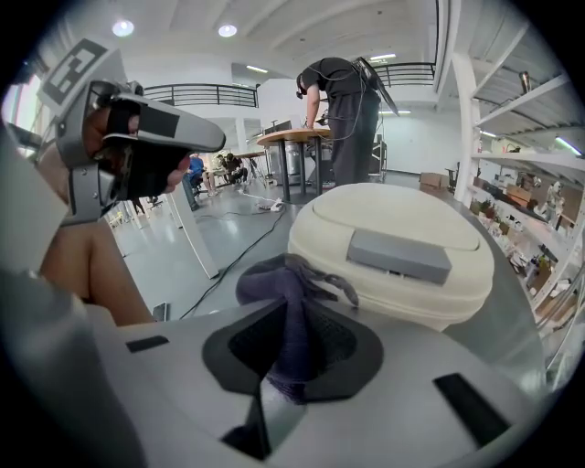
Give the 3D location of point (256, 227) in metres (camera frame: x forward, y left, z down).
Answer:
(1.097, 0.305, -0.016)

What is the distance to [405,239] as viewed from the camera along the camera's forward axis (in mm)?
77

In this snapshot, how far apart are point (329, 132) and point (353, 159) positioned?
469mm

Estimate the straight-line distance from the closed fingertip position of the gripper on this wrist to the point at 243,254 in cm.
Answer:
73.1

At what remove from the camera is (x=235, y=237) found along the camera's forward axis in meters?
0.974

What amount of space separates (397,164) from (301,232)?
5996 millimetres

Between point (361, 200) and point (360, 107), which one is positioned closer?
point (361, 200)

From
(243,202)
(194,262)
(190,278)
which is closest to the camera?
(190,278)

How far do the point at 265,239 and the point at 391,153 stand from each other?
568.8 cm

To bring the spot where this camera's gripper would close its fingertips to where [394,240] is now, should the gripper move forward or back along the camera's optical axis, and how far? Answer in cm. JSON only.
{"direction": "back", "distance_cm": 2.7}

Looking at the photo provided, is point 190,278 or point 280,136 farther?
point 280,136

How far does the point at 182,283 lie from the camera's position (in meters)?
0.565

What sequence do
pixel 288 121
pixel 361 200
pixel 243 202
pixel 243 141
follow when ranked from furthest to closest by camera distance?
1. pixel 243 141
2. pixel 288 121
3. pixel 243 202
4. pixel 361 200

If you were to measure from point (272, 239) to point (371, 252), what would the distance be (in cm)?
84.7

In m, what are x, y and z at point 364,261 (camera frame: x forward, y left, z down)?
(0.083, -0.046, 0.021)

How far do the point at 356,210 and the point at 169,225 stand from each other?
2092 millimetres

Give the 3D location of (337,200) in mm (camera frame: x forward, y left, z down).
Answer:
(150, -50, -32)

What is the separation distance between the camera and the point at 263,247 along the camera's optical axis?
826mm

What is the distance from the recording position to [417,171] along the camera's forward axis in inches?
145.46

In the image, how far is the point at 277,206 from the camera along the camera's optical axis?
1.445 metres

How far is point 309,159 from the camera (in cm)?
209.2

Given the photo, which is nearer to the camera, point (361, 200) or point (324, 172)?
point (361, 200)

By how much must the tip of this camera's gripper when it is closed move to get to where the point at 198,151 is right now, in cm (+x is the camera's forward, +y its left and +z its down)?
(0.3, 8.7, -13.0)

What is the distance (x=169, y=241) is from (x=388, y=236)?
4.950 ft

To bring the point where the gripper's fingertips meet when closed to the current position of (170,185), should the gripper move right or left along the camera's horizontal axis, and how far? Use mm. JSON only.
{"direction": "left", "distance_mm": 132}

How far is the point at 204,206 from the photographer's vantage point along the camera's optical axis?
2050 millimetres

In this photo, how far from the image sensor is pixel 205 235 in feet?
3.453
